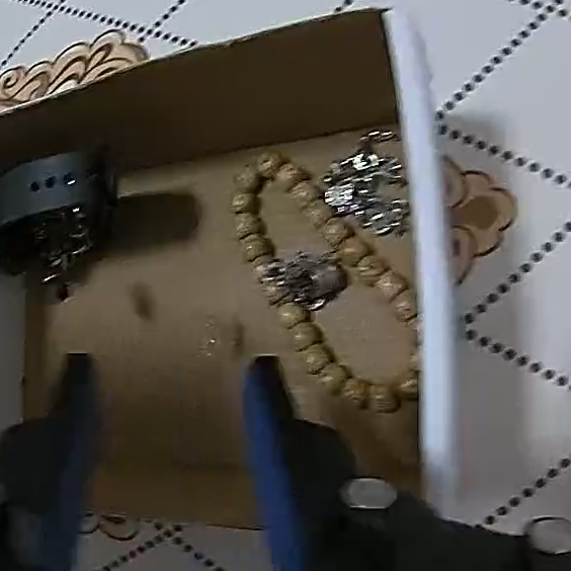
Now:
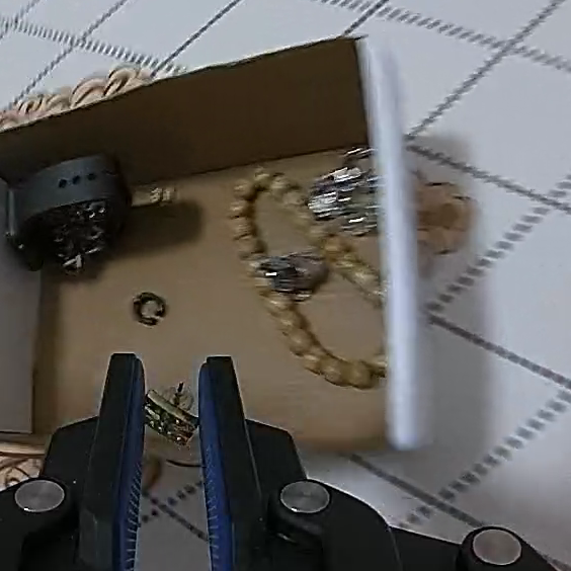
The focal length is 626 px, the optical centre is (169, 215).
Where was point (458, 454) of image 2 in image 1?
[490, 484]
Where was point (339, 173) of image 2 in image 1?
[357, 160]
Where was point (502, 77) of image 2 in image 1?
[541, 46]
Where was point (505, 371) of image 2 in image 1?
[547, 393]
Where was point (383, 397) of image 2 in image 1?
[415, 421]
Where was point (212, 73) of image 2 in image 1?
[211, 52]
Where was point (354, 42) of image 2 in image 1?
[380, 14]
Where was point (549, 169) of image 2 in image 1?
out of view
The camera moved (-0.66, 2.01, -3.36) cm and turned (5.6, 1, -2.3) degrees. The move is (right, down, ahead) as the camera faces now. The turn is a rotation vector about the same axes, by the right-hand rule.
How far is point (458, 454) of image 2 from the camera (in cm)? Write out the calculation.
Same point in image 1: (490, 484)
Lens distortion: too large to triangulate
Estimated depth ≈ 18.8 cm
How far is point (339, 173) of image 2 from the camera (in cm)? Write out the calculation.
Same point in image 1: (357, 160)
Lens distortion: too large to triangulate
Estimated depth ≈ 23.7 cm
